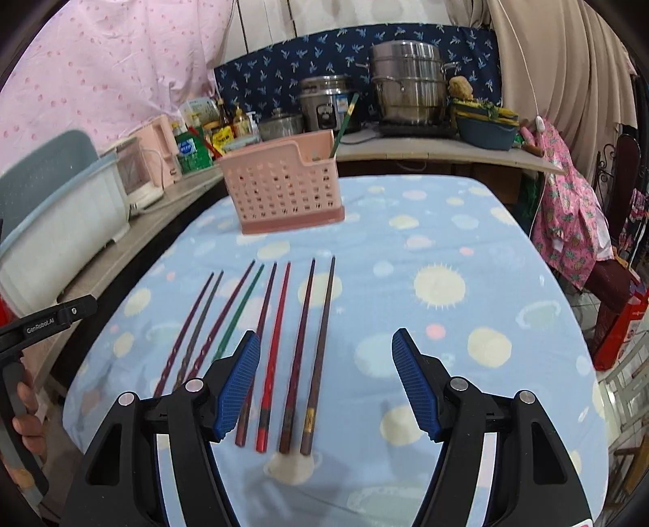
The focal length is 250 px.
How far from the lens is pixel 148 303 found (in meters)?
0.33

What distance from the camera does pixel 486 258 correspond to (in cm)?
27.8

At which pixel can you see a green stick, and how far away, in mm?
(344, 123), 346 mm

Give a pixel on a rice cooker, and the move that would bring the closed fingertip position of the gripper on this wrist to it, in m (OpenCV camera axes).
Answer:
[324,101], offset (-0.007, -0.675, 0.654)

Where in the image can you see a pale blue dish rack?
(56,219)

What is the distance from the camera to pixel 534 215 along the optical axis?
2.185ft

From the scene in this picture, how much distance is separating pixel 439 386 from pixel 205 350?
247 mm

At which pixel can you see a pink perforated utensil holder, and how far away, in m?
[283,190], 0.373 m

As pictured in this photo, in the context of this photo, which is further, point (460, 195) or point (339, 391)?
point (460, 195)

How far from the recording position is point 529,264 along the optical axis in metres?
0.25

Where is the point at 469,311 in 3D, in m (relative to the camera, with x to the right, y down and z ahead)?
(0.146, 0.040, 0.225)

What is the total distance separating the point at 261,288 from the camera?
12.17 inches

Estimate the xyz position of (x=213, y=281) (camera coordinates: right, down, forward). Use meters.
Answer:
(-0.162, 0.013, 0.338)

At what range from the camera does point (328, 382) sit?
200 mm

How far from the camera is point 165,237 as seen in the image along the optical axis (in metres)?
0.48

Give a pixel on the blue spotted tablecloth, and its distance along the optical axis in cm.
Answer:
(446, 283), 26.0 cm

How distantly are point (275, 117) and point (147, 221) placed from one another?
0.67 m

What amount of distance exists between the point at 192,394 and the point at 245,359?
3.1 cm

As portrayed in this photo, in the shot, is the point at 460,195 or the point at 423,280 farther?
the point at 460,195

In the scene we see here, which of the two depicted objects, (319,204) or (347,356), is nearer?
(347,356)

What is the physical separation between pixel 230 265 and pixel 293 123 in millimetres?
749

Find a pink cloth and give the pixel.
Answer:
[568,202]

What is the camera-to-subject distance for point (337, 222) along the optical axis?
1.315 ft
